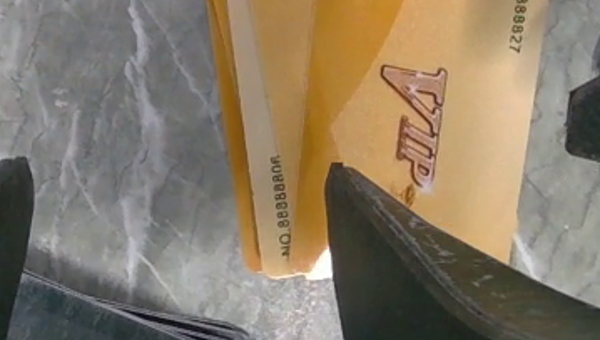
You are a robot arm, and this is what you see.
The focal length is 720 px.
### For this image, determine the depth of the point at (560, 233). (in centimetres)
19.5 centimetres

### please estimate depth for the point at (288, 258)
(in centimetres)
17.7 centimetres

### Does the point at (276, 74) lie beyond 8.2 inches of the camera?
No

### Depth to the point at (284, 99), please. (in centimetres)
16.5 centimetres

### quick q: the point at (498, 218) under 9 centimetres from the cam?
No

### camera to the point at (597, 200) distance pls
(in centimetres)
19.4 centimetres

